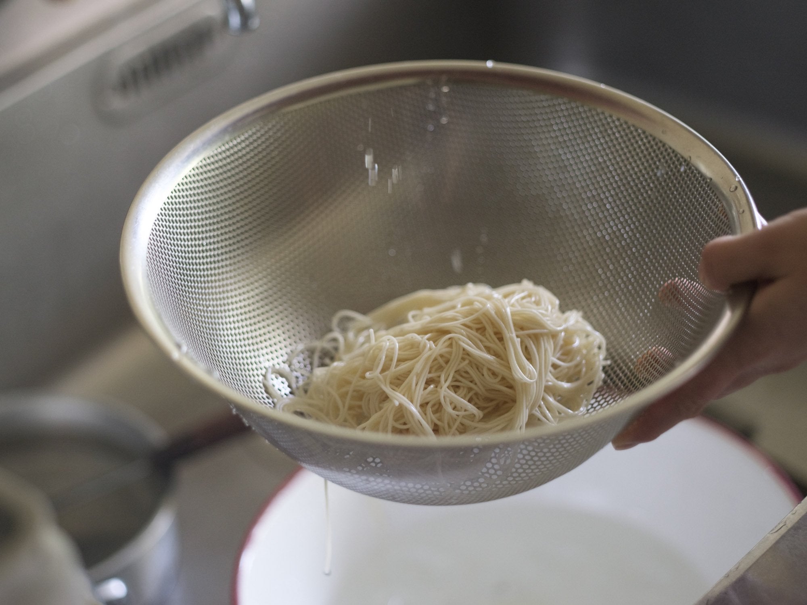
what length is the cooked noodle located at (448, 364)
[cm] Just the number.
12.1

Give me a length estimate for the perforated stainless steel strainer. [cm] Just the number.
23.5

